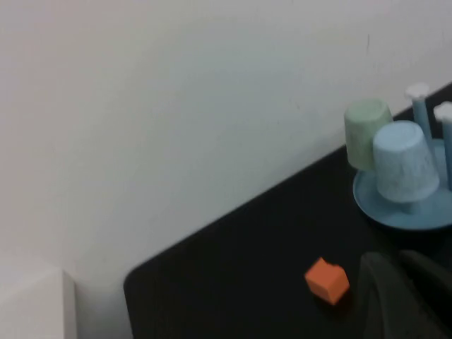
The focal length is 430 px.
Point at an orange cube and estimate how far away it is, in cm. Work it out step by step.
Position in the image: (327, 280)
Edges: (312, 267), (343, 294)
Apparent size = sqrt((343 - 312)^2 + (294 - 267)^2) = 41 px
Actual size: about 5.3 cm
Depth = focal length * actual size / apparent size = 430 * 5.3 / 41 = 55.6 cm
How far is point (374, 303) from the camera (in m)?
0.104
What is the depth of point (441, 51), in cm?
77.3
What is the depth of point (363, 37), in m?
0.701
